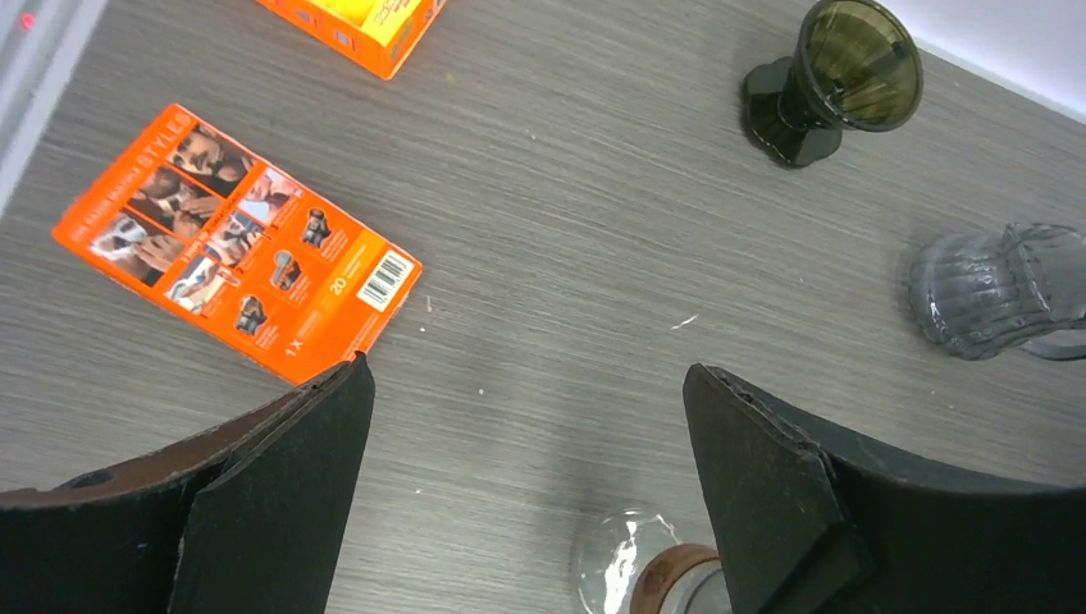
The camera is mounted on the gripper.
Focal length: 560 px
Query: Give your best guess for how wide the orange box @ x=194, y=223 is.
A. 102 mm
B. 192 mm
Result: A.
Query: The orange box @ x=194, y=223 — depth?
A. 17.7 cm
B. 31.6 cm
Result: B.
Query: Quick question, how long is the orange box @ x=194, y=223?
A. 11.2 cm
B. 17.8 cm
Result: B.
